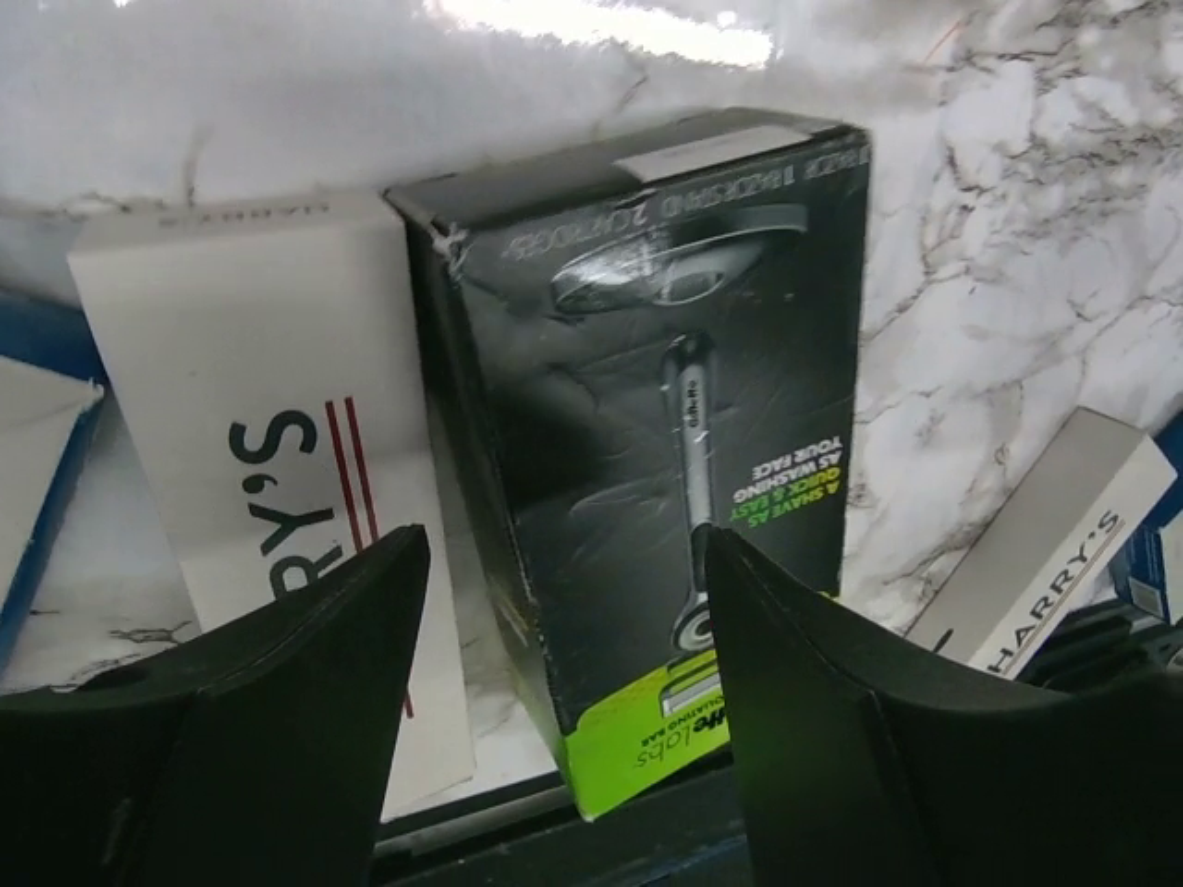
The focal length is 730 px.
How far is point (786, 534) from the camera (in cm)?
20.1
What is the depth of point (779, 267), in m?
0.157
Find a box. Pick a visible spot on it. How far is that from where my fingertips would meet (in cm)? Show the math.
Where the fingertips would meet: at (565, 543), depth ~ 14.9 cm
Box: at (252, 324), depth ~ 13.6 cm
Forward = object depth - fingertip depth = 13.6 - 14.9 = -1.3 cm
Right of the fingertips ~ -5.8 cm
Down from the fingertips ~ -4.3 cm
Total distance = sqrt(forward**2 + right**2 + down**2) = sqrt((-1.3)**2 + (-5.8)**2 + (-4.3)**2) = 7.3 cm
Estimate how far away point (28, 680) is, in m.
0.179
